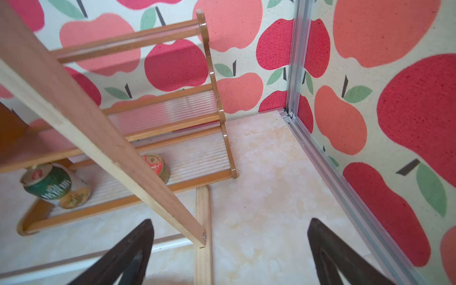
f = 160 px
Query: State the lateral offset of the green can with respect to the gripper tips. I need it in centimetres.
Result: 37.7 cm left
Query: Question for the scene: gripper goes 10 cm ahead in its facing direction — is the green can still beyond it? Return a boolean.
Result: true
